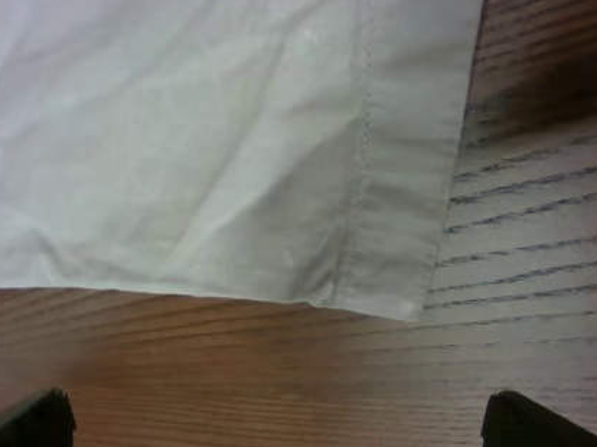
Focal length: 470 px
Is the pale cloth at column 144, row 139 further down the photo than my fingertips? No.
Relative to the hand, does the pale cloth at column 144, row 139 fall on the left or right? From what I can see, left.
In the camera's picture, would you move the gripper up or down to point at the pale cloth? Shift up, then it points at the pale cloth.
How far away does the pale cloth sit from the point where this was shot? Roughly 165 mm.
